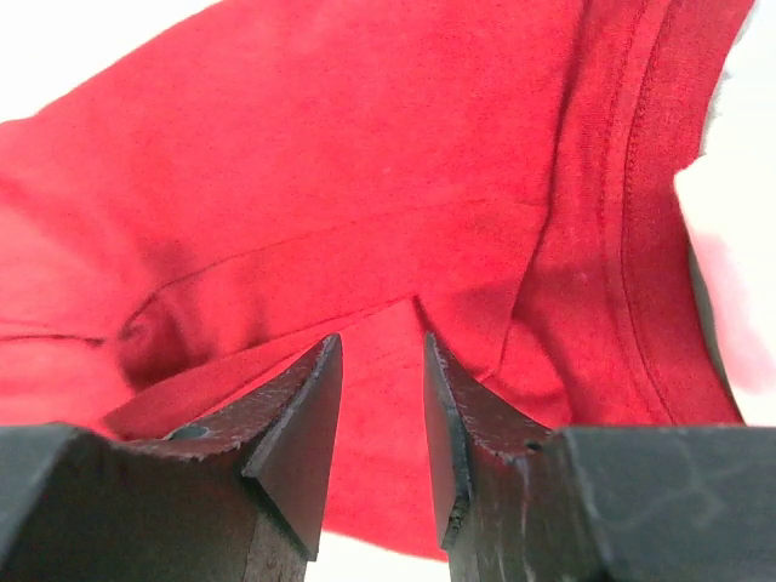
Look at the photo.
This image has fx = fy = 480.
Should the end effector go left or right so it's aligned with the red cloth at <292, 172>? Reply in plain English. The red cloth at <292, 172>? left.
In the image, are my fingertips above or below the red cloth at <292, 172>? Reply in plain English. In the image, the fingertips are below the red cloth at <292, 172>.
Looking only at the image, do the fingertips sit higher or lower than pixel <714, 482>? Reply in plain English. The fingertips are higher in the image.
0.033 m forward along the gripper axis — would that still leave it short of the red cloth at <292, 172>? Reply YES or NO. YES.
